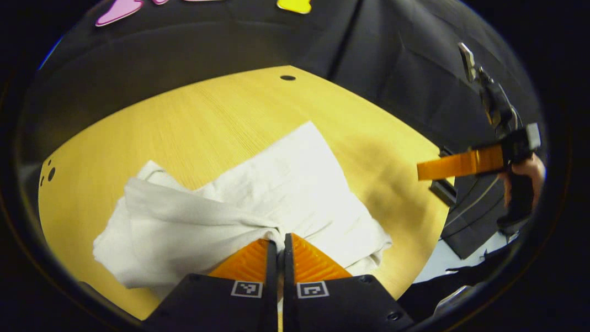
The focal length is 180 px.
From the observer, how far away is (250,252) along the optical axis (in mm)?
105

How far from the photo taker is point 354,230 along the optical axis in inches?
7.22

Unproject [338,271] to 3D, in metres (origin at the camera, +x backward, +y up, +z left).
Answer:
(-0.080, -0.067, -0.025)

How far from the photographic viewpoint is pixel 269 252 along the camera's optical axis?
4.33 inches

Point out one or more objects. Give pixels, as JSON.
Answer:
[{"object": "table", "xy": [216, 115]}]

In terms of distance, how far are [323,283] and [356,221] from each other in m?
0.140

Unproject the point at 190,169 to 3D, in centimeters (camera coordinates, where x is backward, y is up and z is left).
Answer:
(-20.0, -0.6, 13.4)

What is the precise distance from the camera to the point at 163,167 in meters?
0.195

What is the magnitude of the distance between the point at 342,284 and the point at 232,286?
0.162 feet

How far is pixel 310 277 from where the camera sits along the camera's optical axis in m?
0.076

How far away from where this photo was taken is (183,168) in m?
0.199

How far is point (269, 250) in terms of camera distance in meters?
0.113

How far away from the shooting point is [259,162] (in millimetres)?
223
